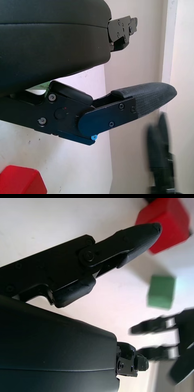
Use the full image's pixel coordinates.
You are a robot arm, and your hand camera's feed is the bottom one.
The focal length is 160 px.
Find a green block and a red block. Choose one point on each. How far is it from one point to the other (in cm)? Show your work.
Green block: pixel (161, 291), depth ~ 29.3 cm
Red block: pixel (165, 224), depth ~ 17.3 cm
Gap across the image ~ 8.2 cm
Depth gap = 29.3 - 17.3 = 12.0 cm
Total distance = sqrt(gap across the image**2 + depth gap**2) = sqrt(8.2**2 + 12.0**2) = 14.5 cm
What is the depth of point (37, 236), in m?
0.34
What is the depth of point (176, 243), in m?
0.19
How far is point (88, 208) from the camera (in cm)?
24.2
